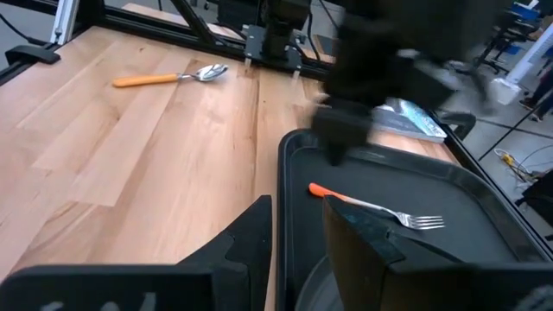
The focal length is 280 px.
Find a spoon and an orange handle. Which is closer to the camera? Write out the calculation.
Spoon: pixel (208, 72), depth ≈ 49.9 cm
Orange handle: pixel (139, 80), depth ≈ 43.1 cm
Comparison: 43.1 < 49.9
Closer to the camera: orange handle
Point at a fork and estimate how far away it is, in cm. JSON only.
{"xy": [419, 223], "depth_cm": 36.9}
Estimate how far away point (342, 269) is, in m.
0.083
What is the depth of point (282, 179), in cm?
33.4
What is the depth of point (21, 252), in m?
0.220
